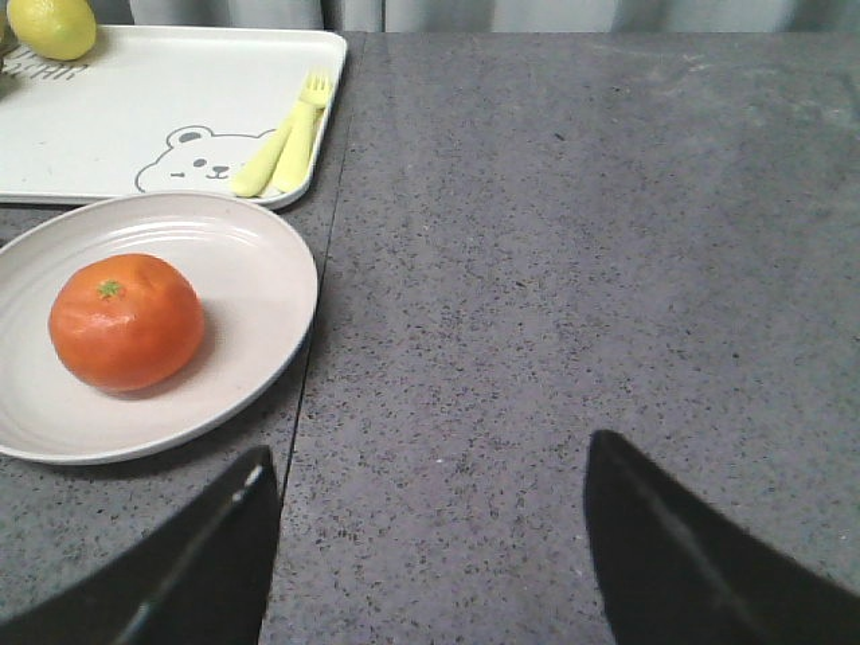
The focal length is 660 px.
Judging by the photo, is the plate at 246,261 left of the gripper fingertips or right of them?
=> left
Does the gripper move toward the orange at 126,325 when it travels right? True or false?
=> false
